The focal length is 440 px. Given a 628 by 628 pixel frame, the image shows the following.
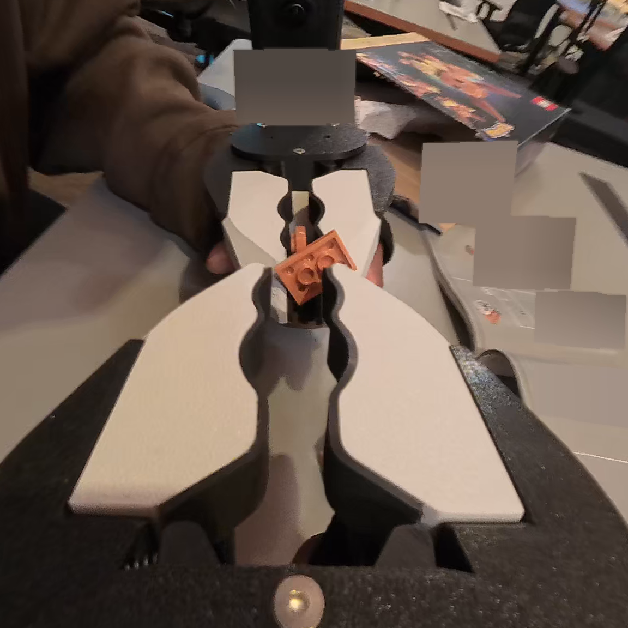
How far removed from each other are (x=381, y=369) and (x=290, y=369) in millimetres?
194

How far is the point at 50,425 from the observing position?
75 mm

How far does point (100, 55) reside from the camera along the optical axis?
32.2 cm

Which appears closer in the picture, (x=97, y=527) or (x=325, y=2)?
(x=97, y=527)

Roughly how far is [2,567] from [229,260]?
150mm

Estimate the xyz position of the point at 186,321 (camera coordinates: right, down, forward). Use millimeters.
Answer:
(-29, 2, 100)

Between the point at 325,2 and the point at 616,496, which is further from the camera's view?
the point at 616,496

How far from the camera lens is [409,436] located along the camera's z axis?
0.251ft

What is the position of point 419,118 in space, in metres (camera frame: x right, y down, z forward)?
(0.128, -0.239, 0.529)

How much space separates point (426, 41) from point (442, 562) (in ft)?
2.454

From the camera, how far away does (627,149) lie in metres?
2.067

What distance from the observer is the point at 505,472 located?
0.234ft

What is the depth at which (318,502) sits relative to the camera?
23.0 centimetres

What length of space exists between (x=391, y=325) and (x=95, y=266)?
0.828 ft

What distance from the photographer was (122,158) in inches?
12.48

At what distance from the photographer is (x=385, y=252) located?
0.718ft

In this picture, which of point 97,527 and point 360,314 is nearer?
point 97,527

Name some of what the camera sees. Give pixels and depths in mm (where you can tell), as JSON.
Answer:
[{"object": "clear parts bag", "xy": [505, 305]}, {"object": "thin plate", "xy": [299, 236], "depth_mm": 151}, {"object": "wider orange studded plate", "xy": [311, 265], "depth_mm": 147}]
